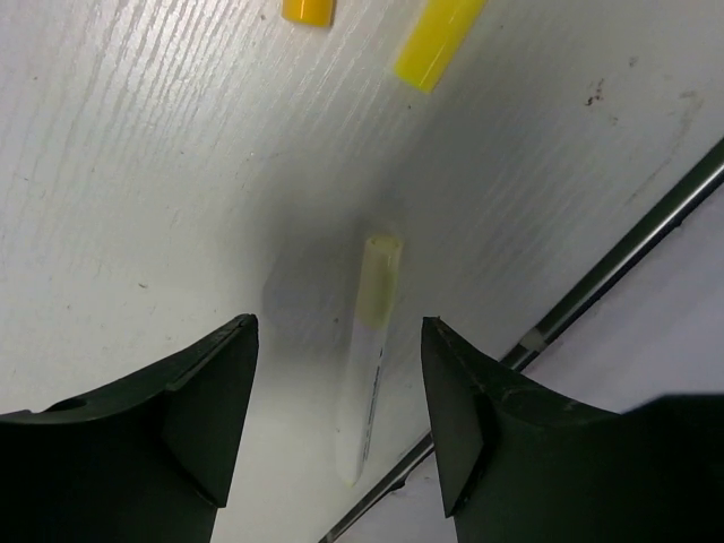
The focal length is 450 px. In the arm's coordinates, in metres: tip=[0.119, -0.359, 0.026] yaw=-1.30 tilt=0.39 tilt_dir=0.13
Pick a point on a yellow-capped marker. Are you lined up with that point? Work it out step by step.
Yellow-capped marker: at (441, 31)
Spot straight below the gripper: (336, 305)
Offset right in the picture: about 0.029 m
Offset up in the picture: about 0.087 m
Picture right, in the arm's axes = (cos(yaw), sin(yaw)) = (cos(-1.30), sin(-1.30)) = (0.267, -0.964)
Picture up, in the arm's axes = (-sin(yaw), cos(yaw)) = (0.964, 0.267)
Move = offset right * picture right + offset up * picture up = 0.029 * (0.267, -0.964) + 0.087 * (0.964, 0.267) = (0.092, -0.005) m
New position = tip + move = (0.119, -0.359) + (0.092, -0.005) = (0.211, -0.364) m
Distance to move = sqrt(0.092^2 + (-0.005)^2) = 0.092 m
Lined up (within 0.02 m)? 0.092 >= 0.02, so no
